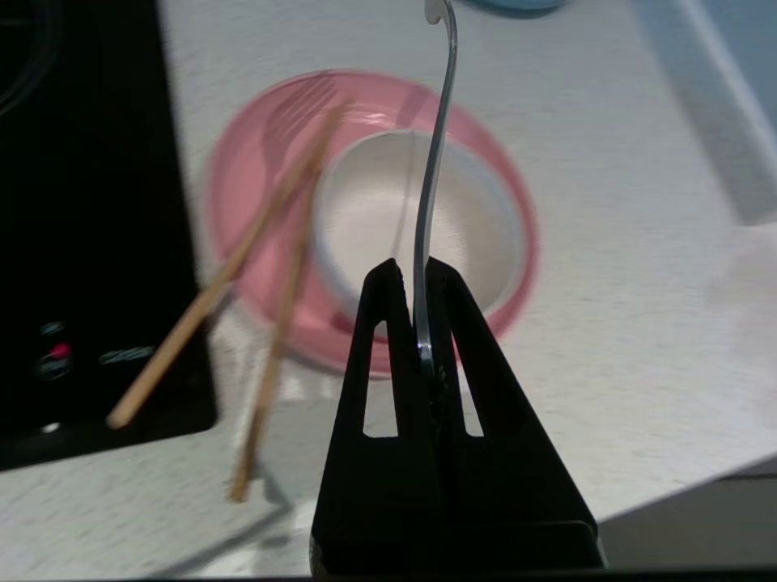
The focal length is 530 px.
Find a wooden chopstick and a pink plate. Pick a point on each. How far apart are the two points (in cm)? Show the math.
Wooden chopstick: pixel (281, 326), depth ≈ 26.6 cm
Pink plate: pixel (396, 103), depth ≈ 34.5 cm
Offset across the image ≈ 15.5 cm
Depth offset = 34.5 − 26.6 = 7.9 cm
Total distance = √(offset across the image² + depth offset²) = √(15.5² + 7.9²) = 17.4 cm
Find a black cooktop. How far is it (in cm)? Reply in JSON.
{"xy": [29, 281], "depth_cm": 26.5}
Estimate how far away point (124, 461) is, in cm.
25.3
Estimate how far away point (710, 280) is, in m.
0.390
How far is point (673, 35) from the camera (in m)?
0.456
